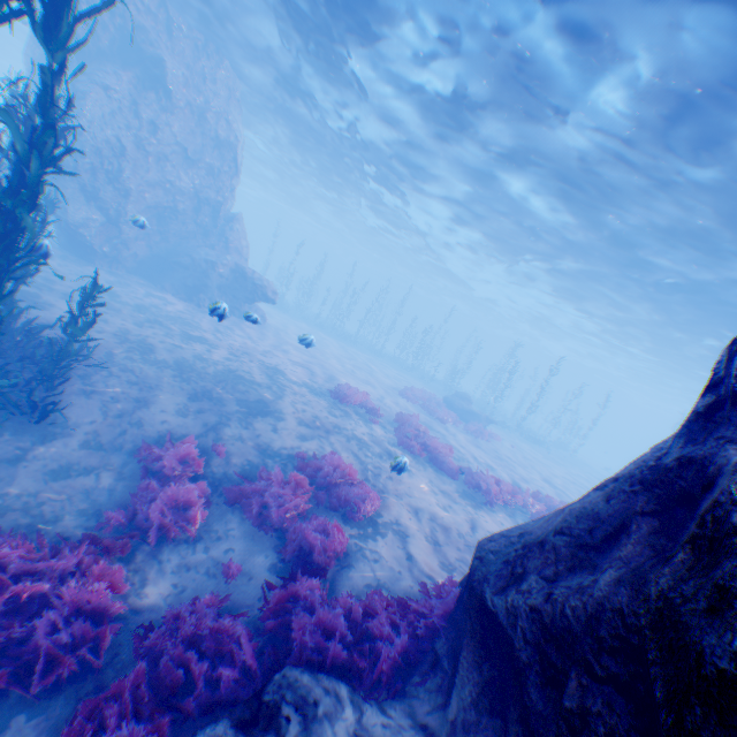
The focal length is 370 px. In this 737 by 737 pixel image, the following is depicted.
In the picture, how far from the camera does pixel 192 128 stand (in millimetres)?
19766

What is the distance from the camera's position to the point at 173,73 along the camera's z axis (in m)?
17.7

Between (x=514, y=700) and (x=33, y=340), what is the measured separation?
12.1 m

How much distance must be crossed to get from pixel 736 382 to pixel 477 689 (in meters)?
3.63

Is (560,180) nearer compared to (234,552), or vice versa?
(234,552)

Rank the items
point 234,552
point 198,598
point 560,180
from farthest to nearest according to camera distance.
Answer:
point 560,180, point 234,552, point 198,598

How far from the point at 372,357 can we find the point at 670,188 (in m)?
26.9

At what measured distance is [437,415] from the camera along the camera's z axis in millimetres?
22391

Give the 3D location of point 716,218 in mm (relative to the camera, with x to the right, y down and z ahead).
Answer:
(12843, -5541, 13586)

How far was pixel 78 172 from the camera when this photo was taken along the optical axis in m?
16.3

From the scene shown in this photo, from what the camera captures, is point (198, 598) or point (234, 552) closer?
point (198, 598)

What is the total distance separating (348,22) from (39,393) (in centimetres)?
1523

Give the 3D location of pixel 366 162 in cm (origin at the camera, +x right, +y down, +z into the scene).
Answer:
(-12, -1377, 2469)

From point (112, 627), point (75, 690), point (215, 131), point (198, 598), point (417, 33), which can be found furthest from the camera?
point (215, 131)

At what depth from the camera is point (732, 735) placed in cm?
128

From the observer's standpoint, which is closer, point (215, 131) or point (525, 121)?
point (525, 121)

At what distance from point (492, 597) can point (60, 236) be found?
23139 millimetres

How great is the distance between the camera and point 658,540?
117 inches

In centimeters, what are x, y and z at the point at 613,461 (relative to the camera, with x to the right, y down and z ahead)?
(4115, 1559, 6197)

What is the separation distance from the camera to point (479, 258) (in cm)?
3347

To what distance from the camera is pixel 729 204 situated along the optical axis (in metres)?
12.6

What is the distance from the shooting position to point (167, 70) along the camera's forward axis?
17391 millimetres

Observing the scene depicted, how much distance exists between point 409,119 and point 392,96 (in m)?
1.41
